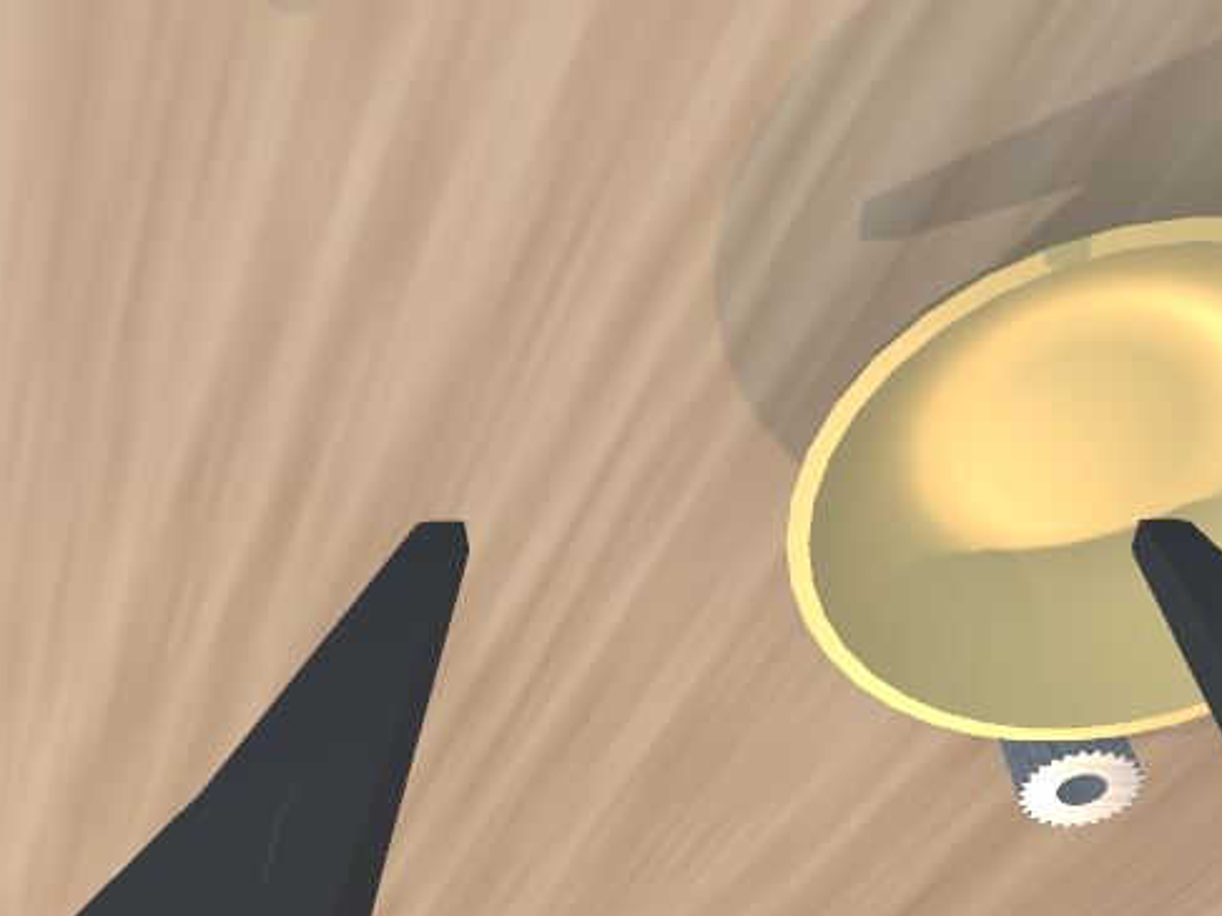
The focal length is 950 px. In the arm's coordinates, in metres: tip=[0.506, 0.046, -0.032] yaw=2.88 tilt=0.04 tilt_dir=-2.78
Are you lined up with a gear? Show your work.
Gear: pixel (1080, 794)
Where the gripper would land: (766, 343)
Offset right in the image ≈ 0.058 m
Offset up in the image ≈ -0.090 m
Image right, in the arm's axes = (cos(yaw), sin(yaw)) = (cos(2.88), sin(2.88)) = (-0.966, 0.259)
Image up, in the arm's axes = (-sin(yaw), cos(yaw)) = (-0.259, -0.966)
Move = offset right × image right + offset up × image up = 0.058 × (-0.966, 0.259) + (-0.090) × (-0.259, -0.966) = (-0.033, 0.102) m
Goal = tip + move = (0.506, 0.046) + (-0.033, 0.102) = (0.473, 0.148) m
Length of the move = √((-0.033)² + 0.102²) = 0.107 m
Lined up (within 0.02 m)? 0.107 ≥ 0.02, so no
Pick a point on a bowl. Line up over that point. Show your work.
Bowl: pixel (1107, 430)
Where the gripper would land: (766, 343)
Offset right in the image ≈ 0.052 m
Offset up in the image ≈ -0.015 m
Image right, in the arm's axes = (cos(yaw), sin(yaw)) = (cos(2.88), sin(2.88)) = (-0.966, 0.259)
Image up, in the arm's axes = (-sin(yaw), cos(yaw)) = (-0.259, -0.966)
Move = offset right × image right + offset up × image up = 0.052 × (-0.966, 0.259) + (-0.015) × (-0.259, -0.966) = (-0.046, 0.028) m
Goal = tip + move = (0.506, 0.046) + (-0.046, 0.028) = (0.460, 0.074) m
Length of the move = √((-0.046)² + 0.028²) = 0.054 m
Lined up already (within 0.02 m)? 0.054 ≥ 0.02, so no
